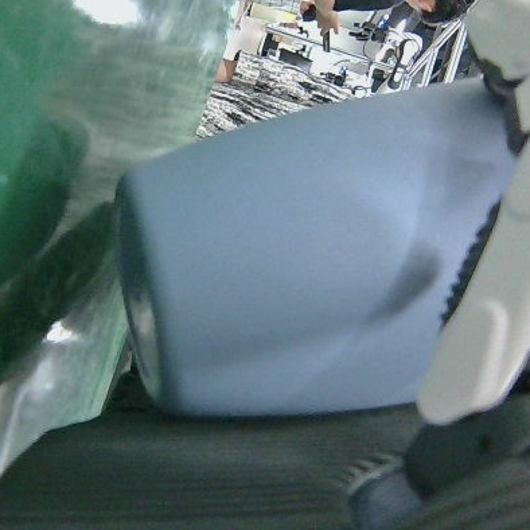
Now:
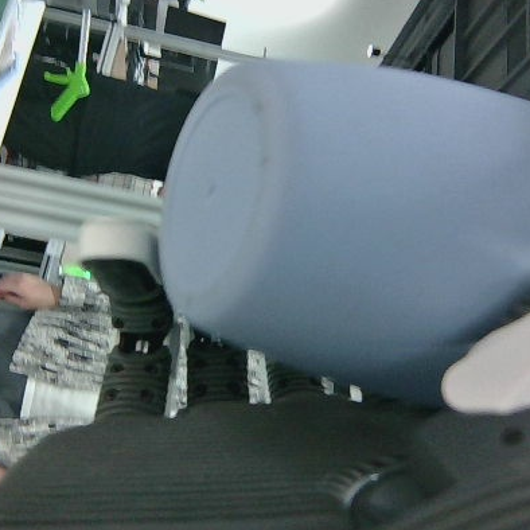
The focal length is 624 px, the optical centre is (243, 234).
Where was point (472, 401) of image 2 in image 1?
on the gripper
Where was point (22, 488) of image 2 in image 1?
on the gripper
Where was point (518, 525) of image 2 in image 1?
on the gripper
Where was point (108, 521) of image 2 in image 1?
on the gripper
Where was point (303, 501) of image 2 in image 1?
on the gripper
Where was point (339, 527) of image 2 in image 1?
on the gripper
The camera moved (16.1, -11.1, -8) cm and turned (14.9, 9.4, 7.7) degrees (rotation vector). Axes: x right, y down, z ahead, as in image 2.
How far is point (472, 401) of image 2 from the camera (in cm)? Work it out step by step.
In image 1: it moves with the camera, so can't triangulate
Depth ≈ 10.4 cm
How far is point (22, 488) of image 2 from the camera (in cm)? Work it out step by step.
In image 1: it moves with the camera, so can't triangulate
Depth ≈ 11.9 cm
